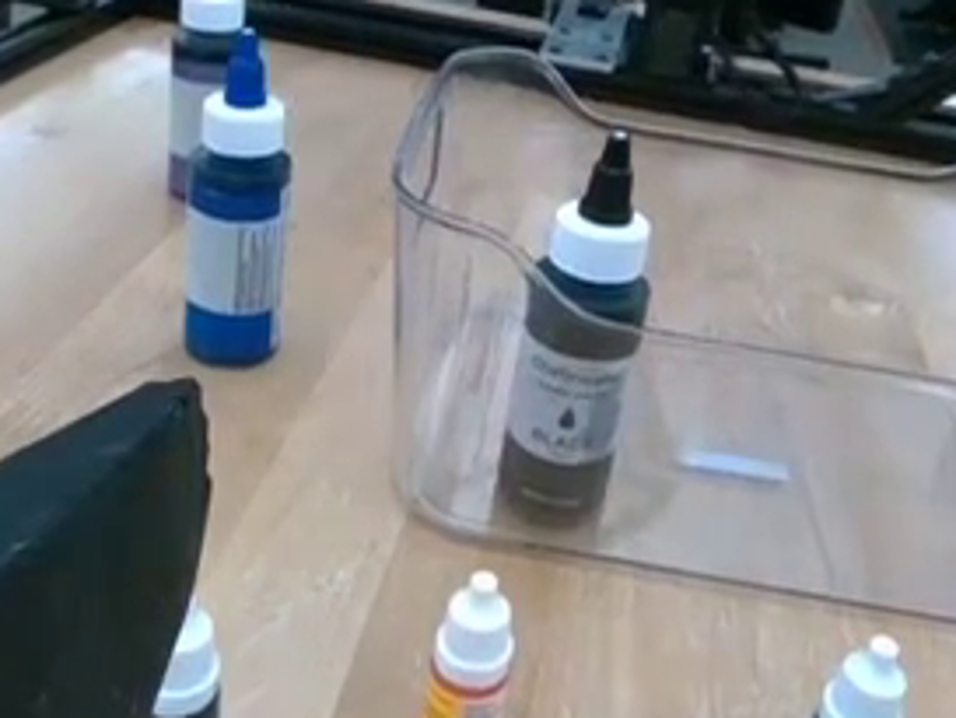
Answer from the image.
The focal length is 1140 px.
In this photo, the way the dark food coloring bottle near column 859, row 716 must go, left or right, to reach the purple-capped bottle near column 211, row 8 is left.
If the blue-capped bottle near column 243, row 169 were picked up and set down at the small bottle near column 572, row 369, it would have traveled across the image to the right.
In this shot, the vertical image direction of the small bottle near column 572, row 369 with respect to the dark food coloring bottle near column 859, row 716 is up.
Vertical direction of the blue-capped bottle near column 243, row 169 from the small bottle near column 572, row 369 in the frame: up
In image terms, the vertical direction the purple-capped bottle near column 211, row 8 must move to reach the small bottle near column 572, row 369 is down.
the depth move for the dark food coloring bottle near column 859, row 716 to reach the blue-capped bottle near column 243, row 169, relative to the camera, is farther
